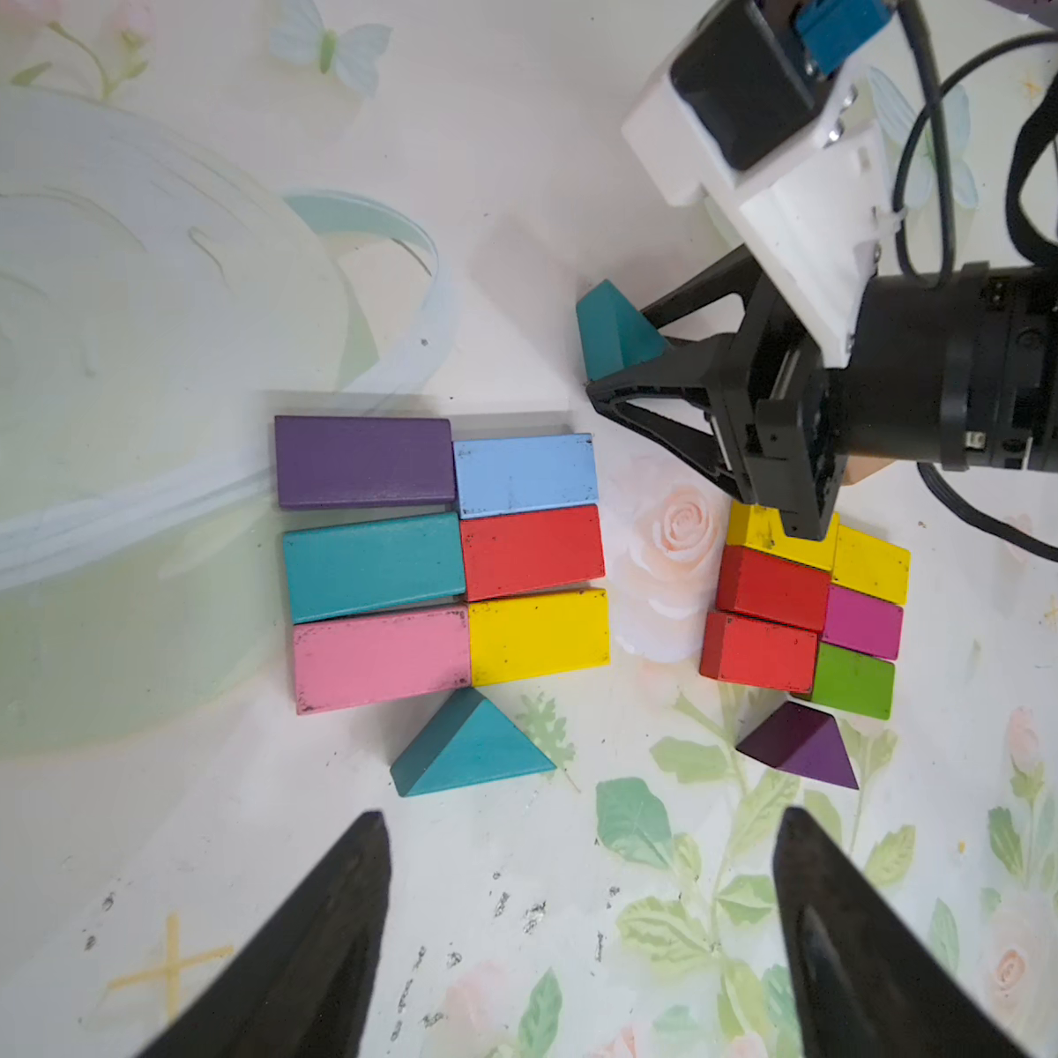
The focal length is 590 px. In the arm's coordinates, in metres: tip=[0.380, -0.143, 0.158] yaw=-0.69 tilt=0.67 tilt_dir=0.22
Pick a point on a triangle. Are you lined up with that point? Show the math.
Triangle: at (469, 747)
Going straight down, the gripper lands at: (429, 675)
Gap right in the image: about 0.011 m
Gap up in the image: about -0.022 m
Image right, in the arm's axes = (cos(yaw), sin(yaw)) = (cos(-0.69), sin(-0.69)) = (0.771, -0.637)
Image up, in the arm's axes = (-sin(yaw), cos(yaw)) = (0.637, 0.771)
Move = gap right * image right + gap up * image up = 0.011 * (0.771, -0.637) + (-0.022) * (0.637, 0.771) = (-0.006, -0.024) m
New position = tip + move = (0.380, -0.143) + (-0.006, -0.024) = (0.374, -0.167) m
Length of the move = sqrt((-0.006)^2 + (-0.024)^2) = 0.025 m
Lined up (within 0.02 m)? 0.025 >= 0.02, so no
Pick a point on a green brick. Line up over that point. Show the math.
Green brick: at (851, 677)
Going straight down, the gripper lands at: (429, 675)
Gap right in the image: about 0.221 m
Gap up in the image: about -0.023 m
Image right, in the arm's axes = (cos(yaw), sin(yaw)) = (cos(-0.69), sin(-0.69)) = (0.771, -0.637)
Image up, in the arm's axes = (-sin(yaw), cos(yaw)) = (0.637, 0.771)
Move = gap right * image right + gap up * image up = 0.221 * (0.771, -0.637) + (-0.023) * (0.637, 0.771) = (0.156, -0.159) m
New position = tip + move = (0.380, -0.143) + (0.156, -0.159) = (0.536, -0.302) m
Length of the move = sqrt(0.156^2 + (-0.159)^2) = 0.223 m
Lined up before moving (within 0.02 m)? 0.223 >= 0.02, so no
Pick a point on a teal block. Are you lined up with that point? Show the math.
Teal block: at (363, 567)
Going straight down, the gripper lands at: (429, 675)
Gap right in the image: about -0.023 m
Gap up in the image: about 0.038 m
Image right, in the arm's axes = (cos(yaw), sin(yaw)) = (cos(-0.69), sin(-0.69)) = (0.771, -0.637)
Image up, in the arm's axes = (-sin(yaw), cos(yaw)) = (0.637, 0.771)
Move = gap right * image right + gap up * image up = -0.023 * (0.771, -0.637) + 0.038 * (0.637, 0.771) = (0.006, 0.044) m
New position = tip + move = (0.380, -0.143) + (0.006, 0.044) = (0.386, -0.099) m
Length of the move = sqrt(0.006^2 + 0.044^2) = 0.044 m
Lined up (within 0.02 m)? 0.044 >= 0.02, so no
